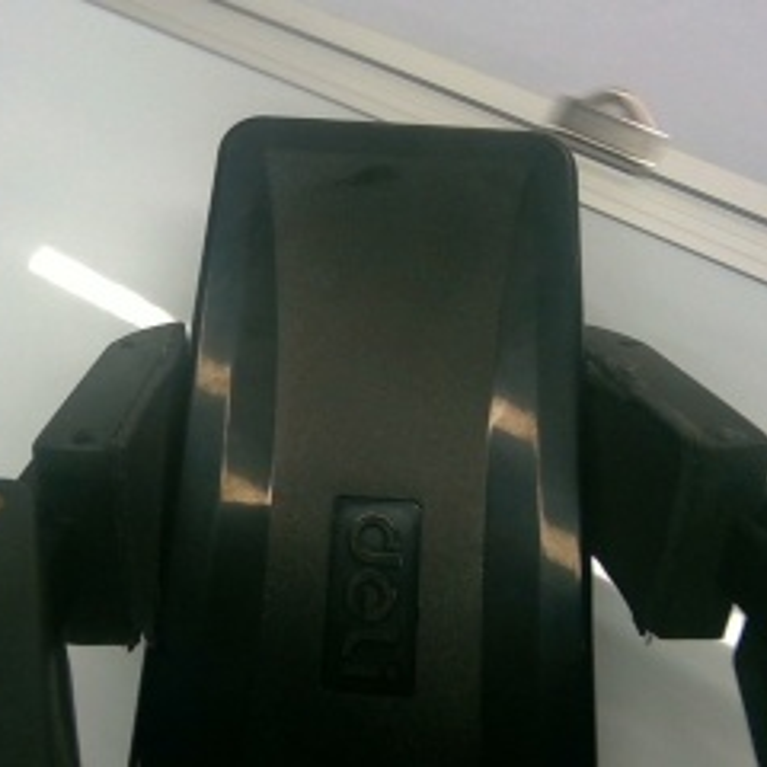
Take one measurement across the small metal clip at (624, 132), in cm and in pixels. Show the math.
Physical span ≈ 1.9 cm
Opposite edges: (563, 101), (660, 150)
Apparent span = √((660 - 563)² + (150 - 101)²) = 109 px
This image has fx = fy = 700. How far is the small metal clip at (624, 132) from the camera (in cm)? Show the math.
Depth = focal length × physical span / apparent span = 700 × 1.9 / 109 = 12.2 cm
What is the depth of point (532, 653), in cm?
7.0
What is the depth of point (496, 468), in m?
0.077
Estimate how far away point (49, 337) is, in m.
0.122
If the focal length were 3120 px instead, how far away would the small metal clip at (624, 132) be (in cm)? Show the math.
Depth = focal length × physical span / apparent span = 3120 × 1.9 / 109 = 54.4 cm
